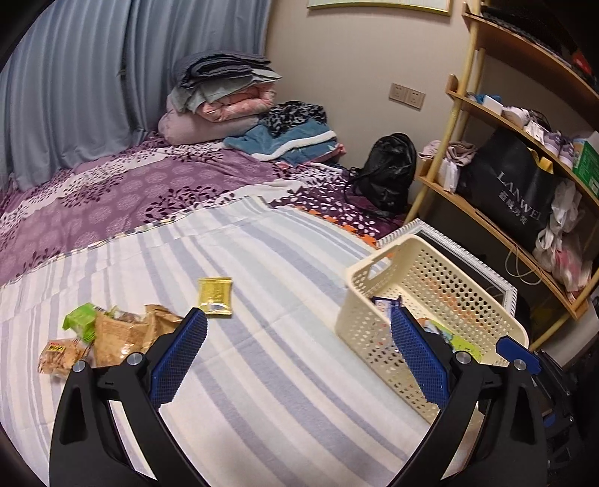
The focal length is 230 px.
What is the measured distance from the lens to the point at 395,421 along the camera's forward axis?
0.20 metres

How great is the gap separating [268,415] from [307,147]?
1.12 metres

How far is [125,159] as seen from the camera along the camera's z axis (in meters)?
0.88

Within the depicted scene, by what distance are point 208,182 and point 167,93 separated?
0.91m

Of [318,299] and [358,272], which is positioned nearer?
[358,272]

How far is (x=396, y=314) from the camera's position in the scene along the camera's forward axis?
0.337 feet

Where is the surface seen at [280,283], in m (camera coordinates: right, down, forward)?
(-0.027, 0.061, 0.371)

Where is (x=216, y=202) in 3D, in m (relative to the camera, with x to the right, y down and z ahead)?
(-0.259, -0.137, 0.701)

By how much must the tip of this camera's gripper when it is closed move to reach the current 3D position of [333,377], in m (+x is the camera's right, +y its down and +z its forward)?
(0.046, 0.131, 0.123)

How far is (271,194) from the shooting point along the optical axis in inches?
30.92

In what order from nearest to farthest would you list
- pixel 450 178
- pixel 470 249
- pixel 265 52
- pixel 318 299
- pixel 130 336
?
pixel 130 336 < pixel 318 299 < pixel 450 178 < pixel 470 249 < pixel 265 52

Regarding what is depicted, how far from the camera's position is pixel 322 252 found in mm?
446

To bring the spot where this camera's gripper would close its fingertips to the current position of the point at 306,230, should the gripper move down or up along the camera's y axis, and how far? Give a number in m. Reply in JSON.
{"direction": "up", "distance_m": 0.068}

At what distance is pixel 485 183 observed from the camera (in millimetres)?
503

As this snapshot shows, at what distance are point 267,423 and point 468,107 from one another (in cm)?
91.9

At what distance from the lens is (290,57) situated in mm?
1138

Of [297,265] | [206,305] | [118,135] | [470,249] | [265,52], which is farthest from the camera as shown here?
[265,52]

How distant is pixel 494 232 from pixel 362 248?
0.44 metres

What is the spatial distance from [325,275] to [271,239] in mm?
145

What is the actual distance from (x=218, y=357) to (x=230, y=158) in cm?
92.5

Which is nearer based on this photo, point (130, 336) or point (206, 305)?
point (130, 336)

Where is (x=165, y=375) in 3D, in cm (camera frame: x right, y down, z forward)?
(-4.7, 4.6, 6.3)

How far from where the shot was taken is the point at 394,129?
0.91m

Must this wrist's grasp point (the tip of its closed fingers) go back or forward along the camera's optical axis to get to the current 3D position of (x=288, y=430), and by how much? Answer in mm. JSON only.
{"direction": "forward", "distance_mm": 63}

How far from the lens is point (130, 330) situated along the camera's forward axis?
20.1 centimetres

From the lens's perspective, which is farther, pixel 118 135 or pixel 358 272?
pixel 118 135

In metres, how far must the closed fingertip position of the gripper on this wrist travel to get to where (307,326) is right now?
0.20
